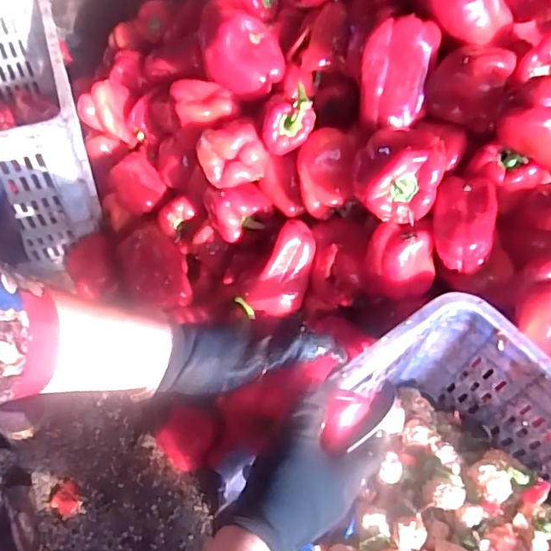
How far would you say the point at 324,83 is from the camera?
2.560 feet

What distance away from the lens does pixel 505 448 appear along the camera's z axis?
0.623 metres

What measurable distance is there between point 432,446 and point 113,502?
42.6 centimetres

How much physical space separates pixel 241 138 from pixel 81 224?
0.310 m

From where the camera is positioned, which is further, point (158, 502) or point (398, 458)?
point (158, 502)

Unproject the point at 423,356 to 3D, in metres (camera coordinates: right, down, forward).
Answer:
(0.179, 0.106, 0.659)

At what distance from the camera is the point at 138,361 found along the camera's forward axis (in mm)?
391

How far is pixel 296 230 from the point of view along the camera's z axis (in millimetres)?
672

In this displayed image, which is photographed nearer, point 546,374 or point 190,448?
point 546,374

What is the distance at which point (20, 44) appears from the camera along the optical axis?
0.885 m

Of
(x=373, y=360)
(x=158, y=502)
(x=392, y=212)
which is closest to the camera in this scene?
(x=373, y=360)

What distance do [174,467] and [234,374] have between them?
0.362 metres

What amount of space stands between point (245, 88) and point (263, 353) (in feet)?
1.504

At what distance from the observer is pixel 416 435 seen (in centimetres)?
62.2

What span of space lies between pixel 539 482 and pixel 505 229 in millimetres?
286

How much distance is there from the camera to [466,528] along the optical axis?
552 millimetres

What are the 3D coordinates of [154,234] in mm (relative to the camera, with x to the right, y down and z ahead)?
(-195, -59, 832)

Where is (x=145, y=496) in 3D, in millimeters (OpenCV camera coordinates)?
(-182, 310, 676)

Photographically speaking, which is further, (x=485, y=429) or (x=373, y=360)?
(x=485, y=429)

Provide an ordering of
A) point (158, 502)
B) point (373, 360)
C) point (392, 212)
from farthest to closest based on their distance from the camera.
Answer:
point (158, 502)
point (392, 212)
point (373, 360)

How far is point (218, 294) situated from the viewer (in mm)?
783

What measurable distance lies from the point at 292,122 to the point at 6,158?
36.6 cm

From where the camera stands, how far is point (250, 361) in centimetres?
41.7
